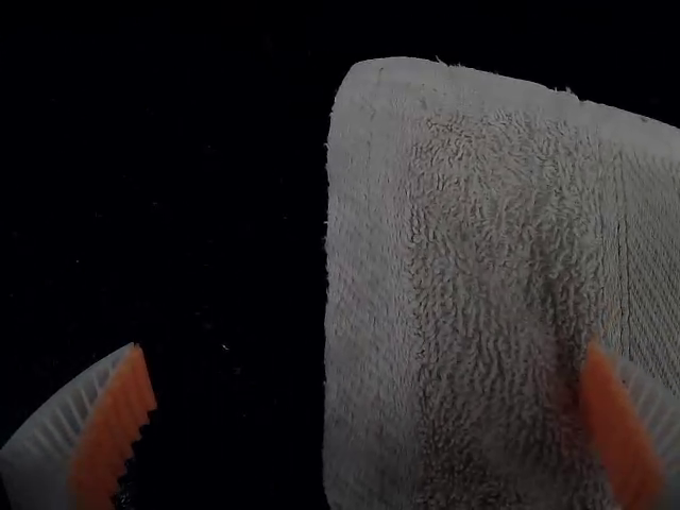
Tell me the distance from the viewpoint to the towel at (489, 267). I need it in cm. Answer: 12.1
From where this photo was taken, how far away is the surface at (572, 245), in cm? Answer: 12.3
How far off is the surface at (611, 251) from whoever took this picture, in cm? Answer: 12.2
